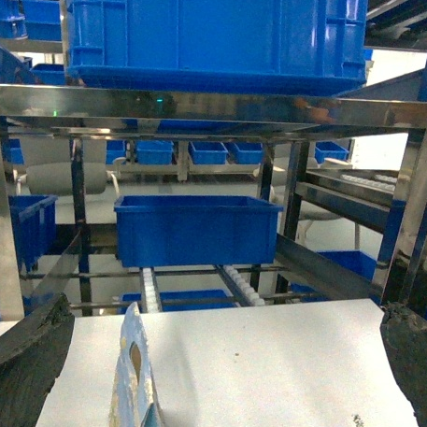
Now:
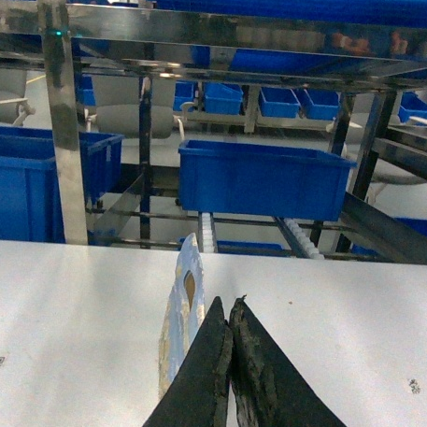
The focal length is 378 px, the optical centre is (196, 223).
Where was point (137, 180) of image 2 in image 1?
[74, 241]
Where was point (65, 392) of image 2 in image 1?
out of view
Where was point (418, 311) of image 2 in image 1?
[353, 346]
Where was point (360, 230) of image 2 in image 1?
[294, 269]
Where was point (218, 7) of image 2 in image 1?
[141, 83]
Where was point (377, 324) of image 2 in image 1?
[318, 365]
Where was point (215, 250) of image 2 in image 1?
[159, 308]
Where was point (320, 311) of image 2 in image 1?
[265, 359]
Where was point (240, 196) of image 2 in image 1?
[179, 248]
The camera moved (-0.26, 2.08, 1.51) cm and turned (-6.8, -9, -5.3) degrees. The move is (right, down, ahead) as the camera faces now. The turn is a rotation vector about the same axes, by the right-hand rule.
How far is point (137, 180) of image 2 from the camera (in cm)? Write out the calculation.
Match in image 1: (74, 241)
Lens distortion: small
With the camera's turn undone = (74, 241) rotated by (6.8, 9, 5.3) degrees = (138, 188)
Parallax in y = 188 - 180 = 8 px, too small to triangulate
Depth by eye ≈ 109.5 cm
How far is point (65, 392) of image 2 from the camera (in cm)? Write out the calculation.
Match in image 1: out of view, so can't triangulate
Depth by eye ≈ 38.5 cm
